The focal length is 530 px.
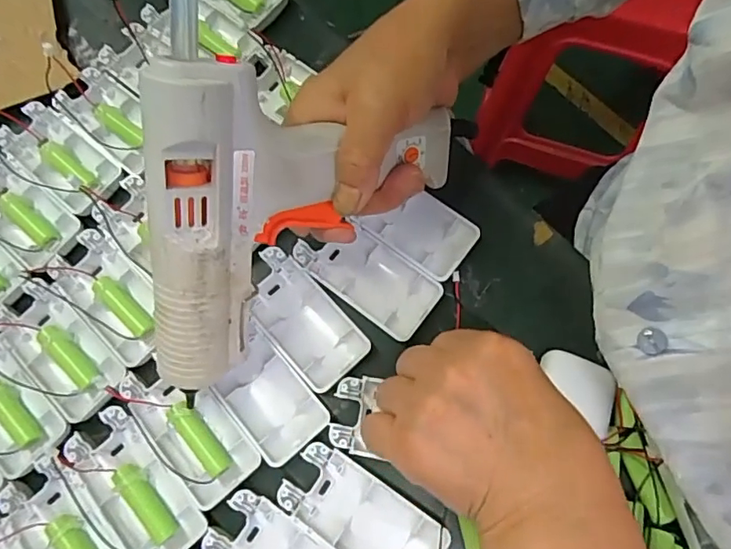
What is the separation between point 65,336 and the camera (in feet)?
1.119

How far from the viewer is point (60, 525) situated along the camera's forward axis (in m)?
0.306

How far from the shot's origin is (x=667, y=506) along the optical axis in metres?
0.299

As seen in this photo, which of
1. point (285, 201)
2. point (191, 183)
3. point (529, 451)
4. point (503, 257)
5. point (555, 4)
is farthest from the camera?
point (503, 257)

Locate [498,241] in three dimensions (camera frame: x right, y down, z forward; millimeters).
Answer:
(88, -22, 355)

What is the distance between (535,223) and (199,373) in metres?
0.233

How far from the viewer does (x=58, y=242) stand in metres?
0.355

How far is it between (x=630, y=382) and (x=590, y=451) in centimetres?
5.6

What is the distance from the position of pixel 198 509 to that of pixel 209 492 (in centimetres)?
1.1

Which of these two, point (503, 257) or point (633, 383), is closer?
point (633, 383)

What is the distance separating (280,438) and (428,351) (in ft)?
0.372

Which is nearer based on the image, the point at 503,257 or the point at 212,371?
the point at 212,371

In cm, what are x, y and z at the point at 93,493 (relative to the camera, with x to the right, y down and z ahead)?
(-16.0, 12.9, 31.3)

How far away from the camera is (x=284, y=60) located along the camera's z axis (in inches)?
15.21

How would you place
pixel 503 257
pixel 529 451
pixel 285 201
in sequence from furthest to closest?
pixel 503 257
pixel 285 201
pixel 529 451

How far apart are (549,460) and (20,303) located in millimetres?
340

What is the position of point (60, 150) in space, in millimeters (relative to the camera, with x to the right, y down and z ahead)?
(-214, -87, 374)

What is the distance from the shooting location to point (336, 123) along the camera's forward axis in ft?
0.909

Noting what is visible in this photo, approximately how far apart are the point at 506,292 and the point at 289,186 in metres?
0.163

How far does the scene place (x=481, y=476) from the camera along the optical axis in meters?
0.229

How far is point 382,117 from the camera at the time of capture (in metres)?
0.260

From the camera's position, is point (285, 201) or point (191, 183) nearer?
point (191, 183)

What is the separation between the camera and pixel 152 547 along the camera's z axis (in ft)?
0.996
